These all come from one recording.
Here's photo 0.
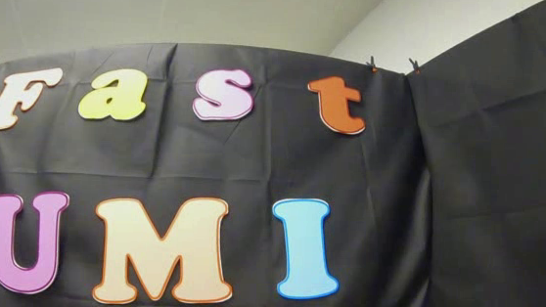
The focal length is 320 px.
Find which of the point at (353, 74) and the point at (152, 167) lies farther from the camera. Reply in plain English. Of the point at (353, 74) and the point at (152, 167), the one farther from the camera is the point at (353, 74).
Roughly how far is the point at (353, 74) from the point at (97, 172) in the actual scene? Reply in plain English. The estimated distance from the point at (97, 172) to the point at (353, 74) is 88 cm.
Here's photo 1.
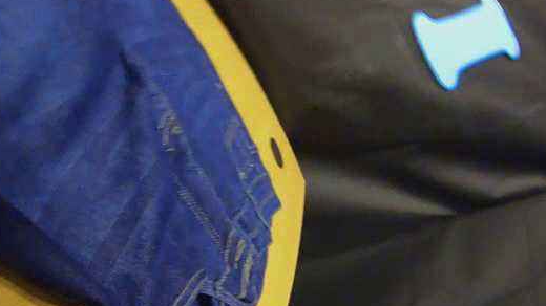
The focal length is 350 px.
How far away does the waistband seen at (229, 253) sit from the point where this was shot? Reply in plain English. The distance between the lens and the waistband seen at (229, 253) is 25 cm.
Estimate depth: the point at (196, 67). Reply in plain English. Measured from the camera, the point at (196, 67) is 32 cm away.
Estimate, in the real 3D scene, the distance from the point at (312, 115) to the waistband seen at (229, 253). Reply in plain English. A string stretched from the point at (312, 115) to the waistband seen at (229, 253) would measure 48 cm.
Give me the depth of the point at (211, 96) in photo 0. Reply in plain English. The distance from the camera to the point at (211, 96) in photo 0 is 88 cm.
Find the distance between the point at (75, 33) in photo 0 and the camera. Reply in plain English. The depth of the point at (75, 33) in photo 0 is 152 cm.
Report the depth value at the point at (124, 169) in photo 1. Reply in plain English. By my estimate, the point at (124, 169) in photo 1 is 16 cm from the camera.
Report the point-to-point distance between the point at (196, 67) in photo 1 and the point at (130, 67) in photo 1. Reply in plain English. The Euclidean distance from the point at (196, 67) in photo 1 to the point at (130, 67) in photo 1 measures 13 cm.
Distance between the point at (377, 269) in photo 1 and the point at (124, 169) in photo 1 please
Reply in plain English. The real-world distance between the point at (377, 269) in photo 1 and the point at (124, 169) in photo 1 is approximately 80 cm.
